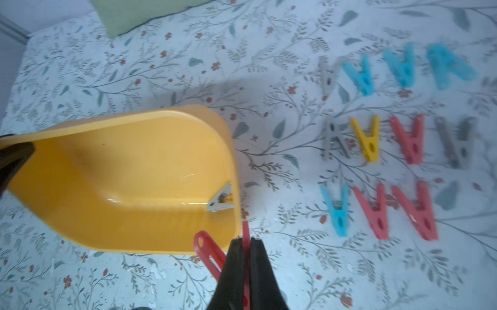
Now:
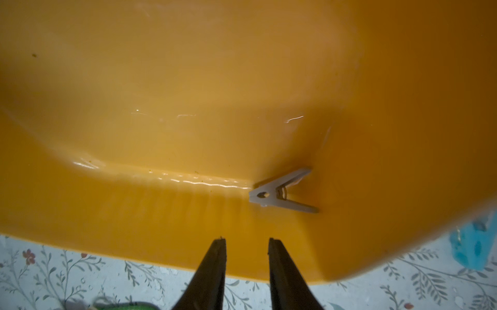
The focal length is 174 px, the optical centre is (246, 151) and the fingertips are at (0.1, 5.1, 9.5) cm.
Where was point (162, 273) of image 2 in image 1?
[156, 279]
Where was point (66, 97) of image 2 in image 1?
[112, 162]
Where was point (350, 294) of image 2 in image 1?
[280, 273]
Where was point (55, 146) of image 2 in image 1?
[102, 190]
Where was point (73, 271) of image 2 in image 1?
[96, 288]
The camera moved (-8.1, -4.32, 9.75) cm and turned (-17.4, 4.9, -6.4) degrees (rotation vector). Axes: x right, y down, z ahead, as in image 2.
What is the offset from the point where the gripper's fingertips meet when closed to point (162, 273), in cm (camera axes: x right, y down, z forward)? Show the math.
Match in image 1: (156, 279)
Lens distortion: small
Corrected for the turn = (156, 279) rotated by (17.4, -4.9, 6.4) degrees = (141, 205)
Shift in y = 205 - 273 = -68 px
Pixels from centre = 205 - 151 = 54 px
Depth = (focal length * move down - pixels from centre * move ahead) / shift = (174 * (-4.32) - 54 * 9.75) / (-68) = (-751.68 - 526.5) / (-68) = -1278.18 / (-68) = 18.8 cm
Right of the camera: about -9.0 cm
Down from the camera: about 12.3 cm
Offset = (right, down, depth) - fingertips = (-9.0, 12.3, 18.8) - (0.1, 5.1, 9.5) = (-9.1, 7.2, 9.3) cm
Between the fingers? no
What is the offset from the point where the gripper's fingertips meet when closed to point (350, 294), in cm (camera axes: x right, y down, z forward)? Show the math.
Match in image 1: (280, 273)
Lens distortion: small
Corrected for the turn = (280, 273) rotated by (17.4, -4.9, 6.4) degrees = (252, 207)
Shift in x = 252 - 350 = -98 px
Pixels from centre = 252 - 246 = 6 px
Depth = (focal length * move right - pixels from centre * move ahead) / shift = (174 * (-8.1) - 6 * 9.75) / (-98) = (-1409.4 - 58.5) / (-98) = -1467.9 / (-98) = 15.0 cm
Right of the camera: about 9.0 cm
Down from the camera: about 11.5 cm
Offset = (right, down, depth) - fingertips = (9.0, 11.5, 15.0) - (0.1, 5.1, 9.5) = (8.9, 6.4, 5.5) cm
Between the fingers? no
